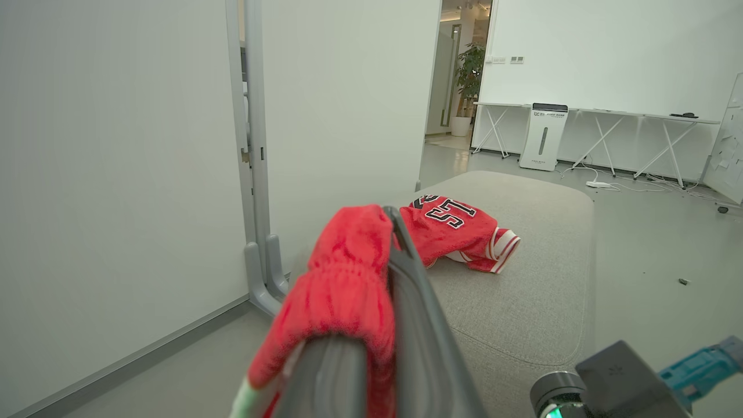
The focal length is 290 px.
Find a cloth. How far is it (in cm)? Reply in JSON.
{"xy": [455, 231], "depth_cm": 46.6}
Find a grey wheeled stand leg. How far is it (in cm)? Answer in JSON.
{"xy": [262, 298], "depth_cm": 76.8}
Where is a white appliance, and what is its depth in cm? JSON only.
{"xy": [548, 115], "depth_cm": 273.2}
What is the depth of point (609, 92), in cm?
260.3
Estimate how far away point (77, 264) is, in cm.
47.1
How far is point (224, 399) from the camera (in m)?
0.575
